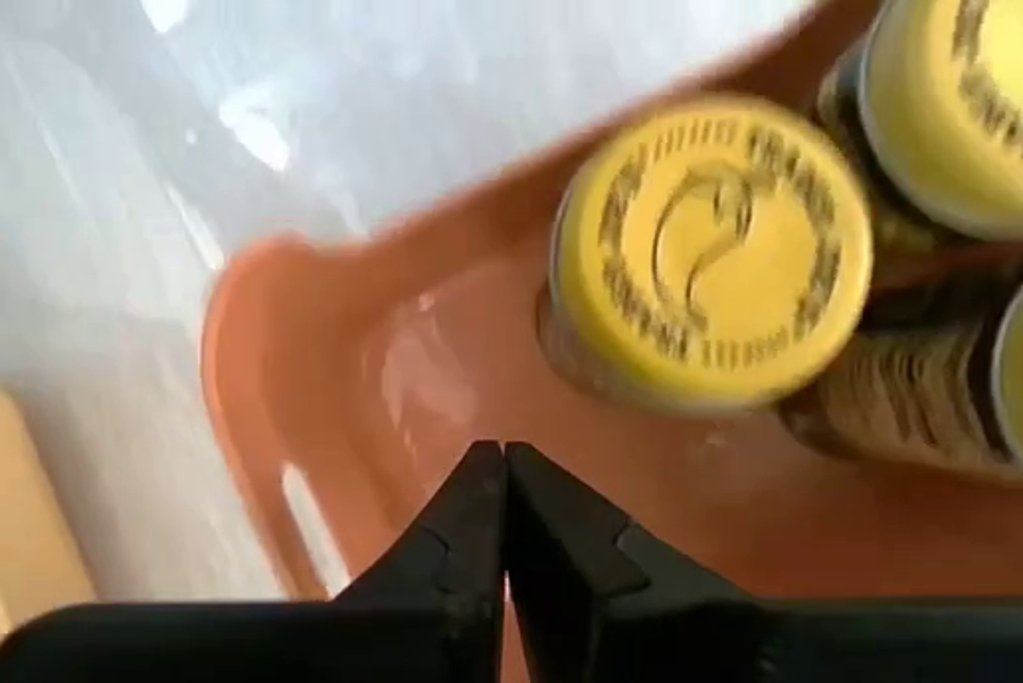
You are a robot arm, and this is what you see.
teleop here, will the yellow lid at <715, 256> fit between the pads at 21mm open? nope
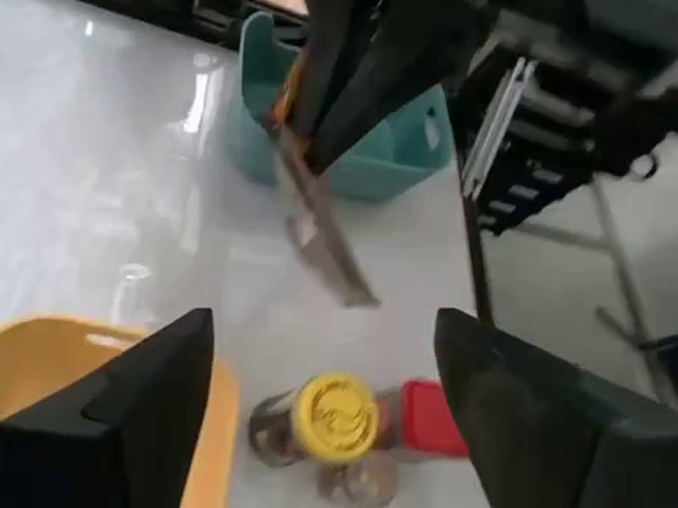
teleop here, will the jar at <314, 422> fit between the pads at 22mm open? nope
